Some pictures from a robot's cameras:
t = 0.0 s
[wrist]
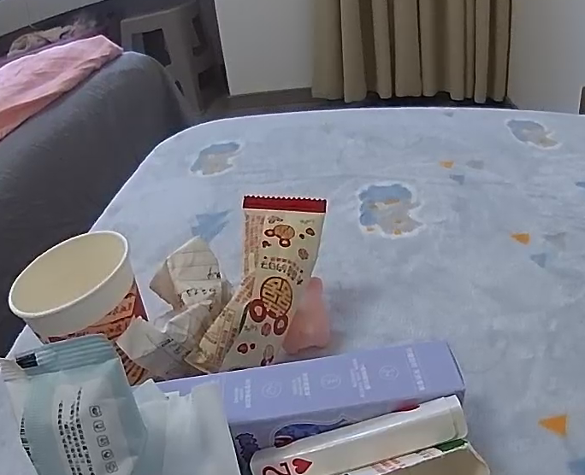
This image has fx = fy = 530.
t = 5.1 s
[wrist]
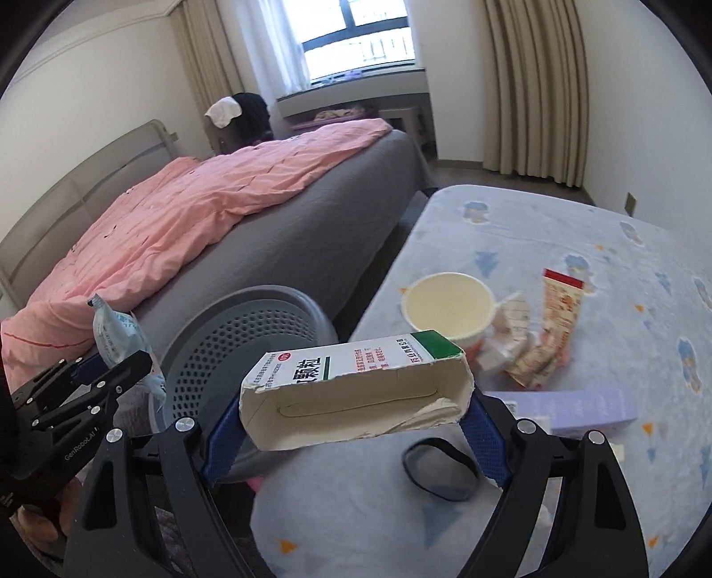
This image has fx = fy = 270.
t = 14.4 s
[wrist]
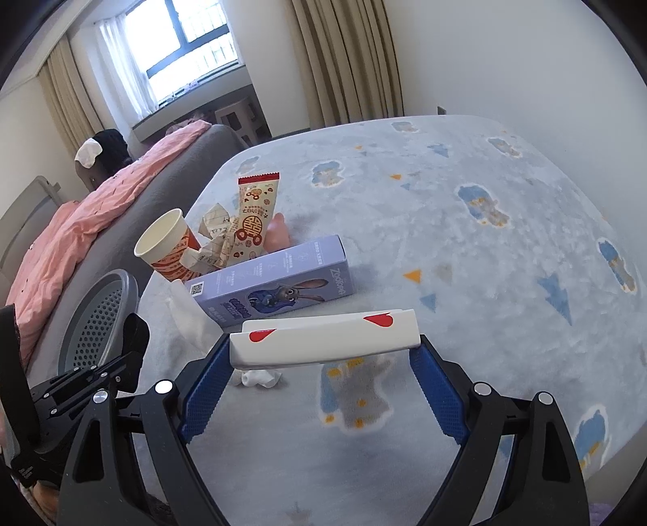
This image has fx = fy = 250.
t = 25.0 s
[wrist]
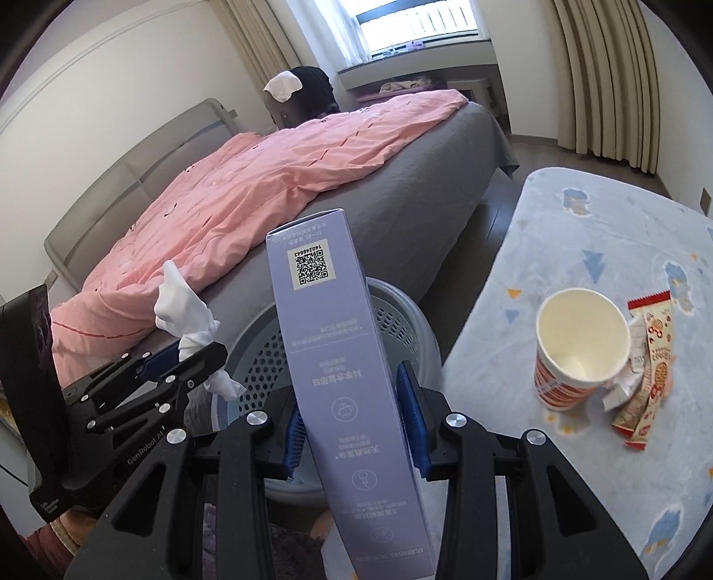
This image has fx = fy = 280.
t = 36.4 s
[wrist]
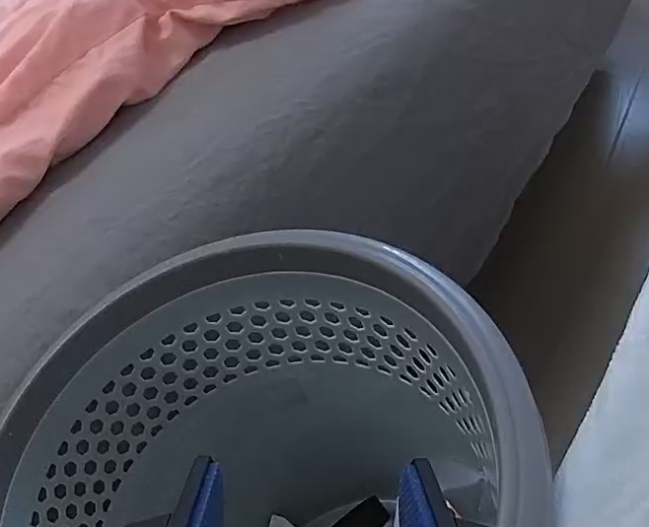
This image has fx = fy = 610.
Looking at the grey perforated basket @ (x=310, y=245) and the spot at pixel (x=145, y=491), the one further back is the spot at pixel (x=145, y=491).
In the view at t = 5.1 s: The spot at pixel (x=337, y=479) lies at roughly 192 mm from the camera.
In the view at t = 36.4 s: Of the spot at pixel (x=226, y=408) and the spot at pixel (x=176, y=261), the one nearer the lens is the spot at pixel (x=176, y=261).
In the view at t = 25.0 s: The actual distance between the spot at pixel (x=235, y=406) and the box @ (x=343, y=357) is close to 284 mm.
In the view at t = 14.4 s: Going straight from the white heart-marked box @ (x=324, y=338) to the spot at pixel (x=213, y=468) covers 155 mm.
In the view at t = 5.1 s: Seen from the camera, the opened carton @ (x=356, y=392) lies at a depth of 91 mm.
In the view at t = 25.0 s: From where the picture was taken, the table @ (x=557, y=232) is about 284 mm away.
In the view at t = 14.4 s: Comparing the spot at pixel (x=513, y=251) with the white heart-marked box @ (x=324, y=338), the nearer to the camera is the white heart-marked box @ (x=324, y=338).
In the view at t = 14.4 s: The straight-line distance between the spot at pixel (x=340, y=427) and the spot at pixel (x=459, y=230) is 216 mm.
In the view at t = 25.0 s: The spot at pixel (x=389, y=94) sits 1664 mm from the camera.
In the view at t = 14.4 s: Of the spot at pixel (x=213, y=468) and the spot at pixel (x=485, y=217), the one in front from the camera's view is the spot at pixel (x=213, y=468).
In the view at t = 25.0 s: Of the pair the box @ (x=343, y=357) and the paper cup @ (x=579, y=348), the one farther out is the paper cup.
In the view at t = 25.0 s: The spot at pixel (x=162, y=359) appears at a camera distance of 157 mm.
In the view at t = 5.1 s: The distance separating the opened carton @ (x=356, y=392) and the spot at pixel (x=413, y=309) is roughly 134 mm.
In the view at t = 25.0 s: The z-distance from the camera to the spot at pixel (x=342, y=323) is 95 mm.
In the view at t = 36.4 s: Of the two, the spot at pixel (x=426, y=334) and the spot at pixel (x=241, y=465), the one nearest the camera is the spot at pixel (x=426, y=334).
